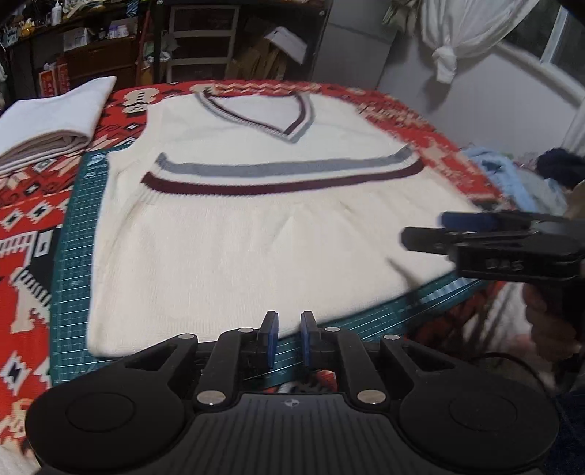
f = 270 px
Q1. What's the range from the camera to the spot at pixel 76,219 in centimetres? Use a full sentence.
A1. In this image, the depth of the spot at pixel 76,219 is roughly 19.2 cm.

Q2. how far away is the spot at pixel 221,234 from the camera in this shot
(in centimetres) Use a full sentence.
A2. The spot at pixel 221,234 is at a depth of 20.7 cm.

Q3. Which is more close to camera, the spot at pixel 209,218 or the spot at pixel 328,341? Use a full sentence.
A3. The nearer to the camera, of the spot at pixel 209,218 and the spot at pixel 328,341, is the spot at pixel 328,341.

Q4. Which lies at the greater depth: the spot at pixel 391,151 or the spot at pixel 419,337? Use a full sentence.
A4. Of the spot at pixel 391,151 and the spot at pixel 419,337, the more remote from the camera is the spot at pixel 391,151.

Q5. Tell me if the spot at pixel 348,326 is beyond 27 cm from the camera.
A5. No

Q6. Determine the distance from the spot at pixel 391,151 to the spot at pixel 419,337. (in centimetres) Use a full sentence.
A6. From the spot at pixel 391,151 to the spot at pixel 419,337 it is 26.8 cm.

Q7. What's the distance between the spot at pixel 348,326 and the spot at pixel 221,234 in centimetres? Use a full sentence.
A7. As the crow flies, the spot at pixel 348,326 to the spot at pixel 221,234 is 11.8 cm.

